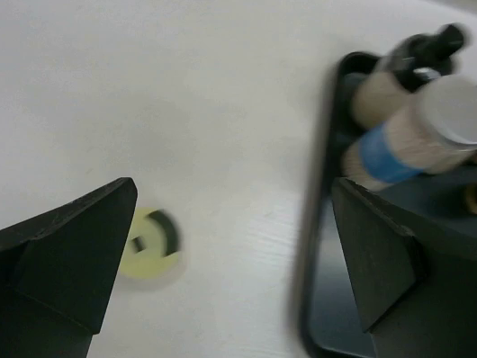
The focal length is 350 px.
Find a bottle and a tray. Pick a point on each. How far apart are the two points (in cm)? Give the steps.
Bottle: at (421, 58), depth ≈ 31.1 cm
Tray: at (331, 331), depth ≈ 32.7 cm
Gap across the image ≈ 26.3 cm
Depth gap = 32.7 - 31.1 = 1.6 cm
Total distance = √(gap across the image² + depth gap²) = √(26.3² + 1.6²) = 26.3 cm
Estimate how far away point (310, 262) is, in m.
0.331
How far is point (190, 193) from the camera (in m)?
0.352
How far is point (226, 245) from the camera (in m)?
0.340
